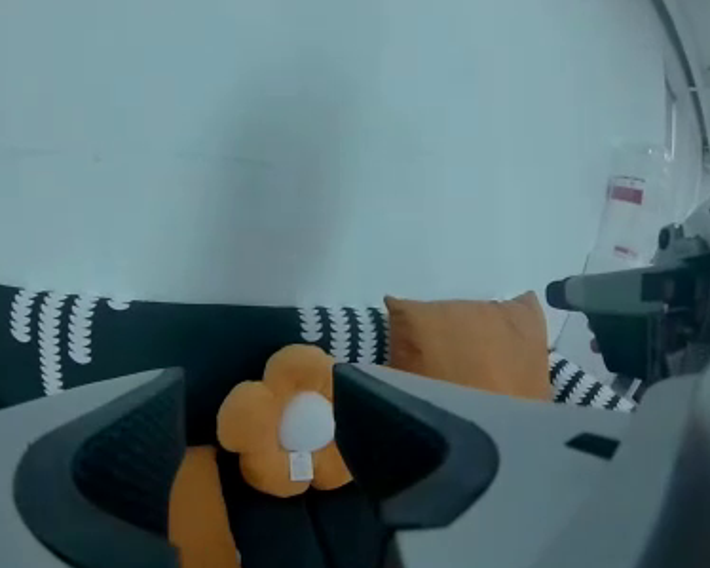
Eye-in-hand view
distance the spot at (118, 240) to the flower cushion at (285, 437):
466 mm
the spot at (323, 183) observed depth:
528 mm
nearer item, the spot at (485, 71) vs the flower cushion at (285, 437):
the flower cushion at (285, 437)
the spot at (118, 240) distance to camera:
385 mm
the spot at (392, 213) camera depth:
627 mm
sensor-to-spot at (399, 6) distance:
453 mm
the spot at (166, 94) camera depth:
330 mm
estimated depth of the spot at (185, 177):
403 mm
